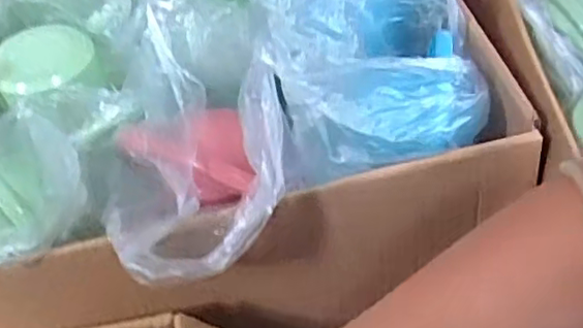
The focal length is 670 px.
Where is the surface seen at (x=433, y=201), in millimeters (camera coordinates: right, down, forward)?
(118, 31, 552)

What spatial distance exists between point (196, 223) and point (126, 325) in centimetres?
10.3

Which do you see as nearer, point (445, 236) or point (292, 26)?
point (292, 26)

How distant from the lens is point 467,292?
0.31 meters

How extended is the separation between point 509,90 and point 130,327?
360 mm

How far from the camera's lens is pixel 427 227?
0.57 meters

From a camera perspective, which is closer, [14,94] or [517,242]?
[517,242]

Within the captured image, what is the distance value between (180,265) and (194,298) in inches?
3.18

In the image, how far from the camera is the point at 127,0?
2.301 feet

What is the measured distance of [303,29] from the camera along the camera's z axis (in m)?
0.50

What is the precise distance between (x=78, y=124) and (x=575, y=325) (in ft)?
1.46

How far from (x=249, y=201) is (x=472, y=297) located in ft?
0.69

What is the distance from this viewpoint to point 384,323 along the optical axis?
31.6 cm

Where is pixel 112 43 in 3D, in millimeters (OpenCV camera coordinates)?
(-184, -125, 707)

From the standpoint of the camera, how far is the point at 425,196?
1.786 feet

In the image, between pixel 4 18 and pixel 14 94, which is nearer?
pixel 14 94

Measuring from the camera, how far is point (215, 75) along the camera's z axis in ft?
1.95

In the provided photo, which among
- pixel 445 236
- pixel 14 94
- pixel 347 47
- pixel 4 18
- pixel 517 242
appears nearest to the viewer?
pixel 517 242

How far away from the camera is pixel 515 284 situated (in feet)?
1.02

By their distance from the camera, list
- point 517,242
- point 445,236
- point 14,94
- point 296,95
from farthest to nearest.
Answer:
point 14,94, point 445,236, point 296,95, point 517,242

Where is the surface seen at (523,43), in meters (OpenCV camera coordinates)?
(0.220, -0.114, 0.617)

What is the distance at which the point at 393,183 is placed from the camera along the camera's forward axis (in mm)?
524

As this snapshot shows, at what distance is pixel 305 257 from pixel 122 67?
0.31 metres
